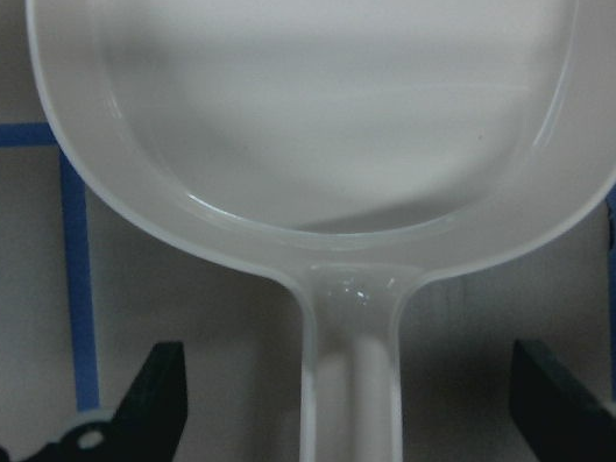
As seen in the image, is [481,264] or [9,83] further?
[9,83]

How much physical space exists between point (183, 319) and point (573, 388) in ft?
0.511

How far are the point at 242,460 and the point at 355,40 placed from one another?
185 mm

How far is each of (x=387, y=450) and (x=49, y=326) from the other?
14.6cm

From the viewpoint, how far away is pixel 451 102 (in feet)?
0.767

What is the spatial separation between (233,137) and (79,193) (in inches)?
2.67

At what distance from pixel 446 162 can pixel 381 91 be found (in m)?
0.042

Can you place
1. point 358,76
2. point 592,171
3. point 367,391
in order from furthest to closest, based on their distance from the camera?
point 358,76 > point 592,171 > point 367,391

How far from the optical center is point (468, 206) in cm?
23.5

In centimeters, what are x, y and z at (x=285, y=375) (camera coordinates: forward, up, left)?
(23.3, -6.1, 0.9)

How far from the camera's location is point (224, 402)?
232mm

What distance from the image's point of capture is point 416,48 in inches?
9.13

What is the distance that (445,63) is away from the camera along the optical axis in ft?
0.765

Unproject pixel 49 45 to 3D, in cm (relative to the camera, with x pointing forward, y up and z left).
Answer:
(20.9, 7.2, 10.0)

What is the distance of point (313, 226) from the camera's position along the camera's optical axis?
0.231 meters

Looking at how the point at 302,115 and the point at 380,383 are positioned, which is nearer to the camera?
the point at 380,383

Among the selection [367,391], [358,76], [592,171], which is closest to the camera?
[367,391]

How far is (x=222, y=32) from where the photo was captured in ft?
0.741

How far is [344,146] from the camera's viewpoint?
0.758 feet

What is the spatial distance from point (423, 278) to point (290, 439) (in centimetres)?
10.2

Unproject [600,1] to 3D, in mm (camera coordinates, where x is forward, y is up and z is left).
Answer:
(230, 98, -125)

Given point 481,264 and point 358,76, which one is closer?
point 481,264

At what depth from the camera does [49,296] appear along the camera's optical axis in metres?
0.226
